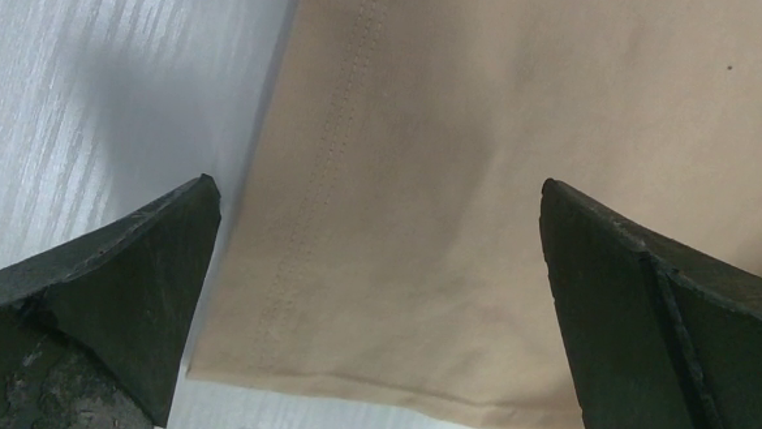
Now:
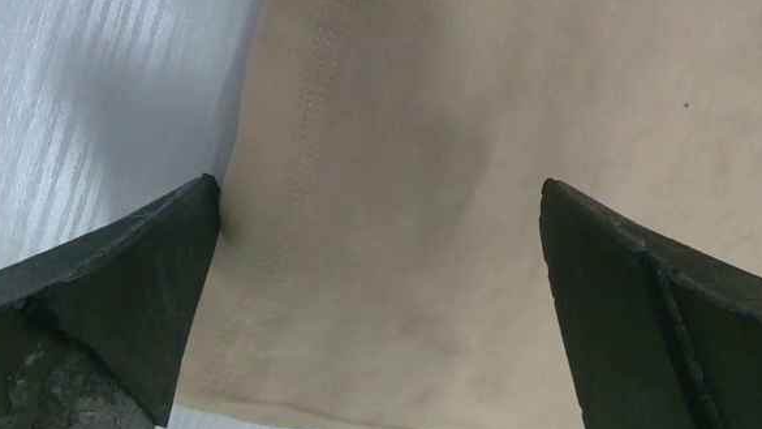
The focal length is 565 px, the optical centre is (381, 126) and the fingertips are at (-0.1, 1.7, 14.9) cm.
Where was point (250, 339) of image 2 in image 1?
[291, 315]
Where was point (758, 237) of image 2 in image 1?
out of view
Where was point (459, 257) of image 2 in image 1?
[499, 223]
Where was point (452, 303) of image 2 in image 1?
[494, 267]
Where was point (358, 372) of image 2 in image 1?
[400, 332]
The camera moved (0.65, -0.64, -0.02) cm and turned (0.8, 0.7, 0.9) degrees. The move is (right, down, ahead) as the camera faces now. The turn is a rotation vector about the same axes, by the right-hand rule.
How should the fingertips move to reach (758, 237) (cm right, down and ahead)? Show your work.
Same point in image 1: out of view, so can't triangulate
Estimated depth ≈ 21.4 cm
Right of the camera ≈ 14.5 cm
Down from the camera ≈ 4.3 cm
Offset = (right, down, depth) - fingertips = (14.5, 4.3, 21.4) - (-0.1, 1.7, 14.9) = (14.6, 2.6, 6.5) cm
Between the fingers? no
